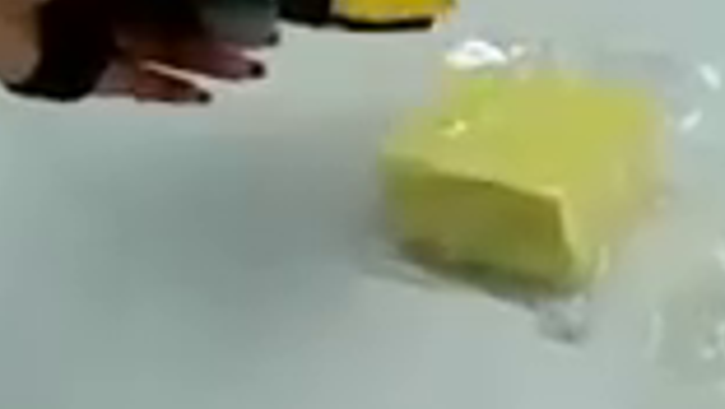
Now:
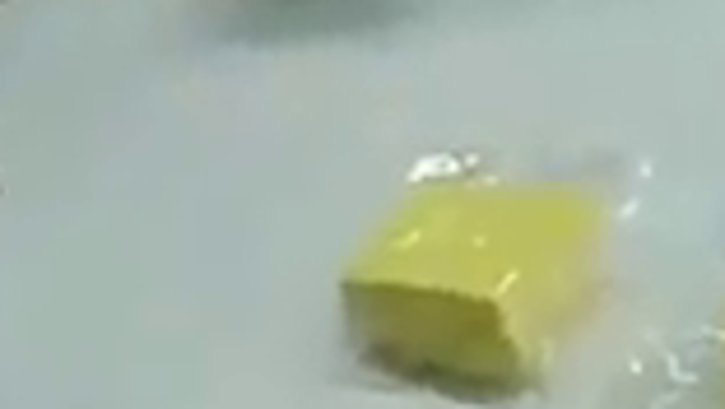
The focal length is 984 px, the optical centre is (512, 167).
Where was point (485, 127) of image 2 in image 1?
[523, 17]
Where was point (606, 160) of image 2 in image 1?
[655, 63]
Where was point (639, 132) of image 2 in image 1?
[688, 37]
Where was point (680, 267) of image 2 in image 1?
out of view
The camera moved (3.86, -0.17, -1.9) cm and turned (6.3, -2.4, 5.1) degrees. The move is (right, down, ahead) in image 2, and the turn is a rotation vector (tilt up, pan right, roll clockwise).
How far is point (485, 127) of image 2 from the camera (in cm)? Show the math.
Match in image 1: (523, 17)
Lens distortion: small
With the camera's turn undone = (523, 17) rotated by (-6.3, 2.4, -5.1) degrees = (555, 124)
Parallax in x = 555 - 485 = 70 px
Pixels from centre = 555 - 512 = 43 px
Depth = (focal length * move right - pixels from centre * move ahead) / parallax = (984 * 3.86 - 43 * (-1.9)) / 70 = (3798.24 - (-81.7)) / 70 = 3879.94 / 70 = 55.4 cm
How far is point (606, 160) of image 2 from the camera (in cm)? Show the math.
Match in image 1: (655, 63)
Lens distortion: small
With the camera's turn undone = (655, 63) rotated by (-6.3, 2.4, -5.1) degrees = (691, 157)
Parallax in x = 691 - 606 = 85 px
Pixels from centre = 691 - 512 = 179 px
Depth = (focal length * move right - pixels from centre * move ahead) / parallax = (984 * 3.86 - 179 * (-1.9)) / 85 = (3798.24 - (-340.1)) / 85 = 4138.34 / 85 = 48.7 cm
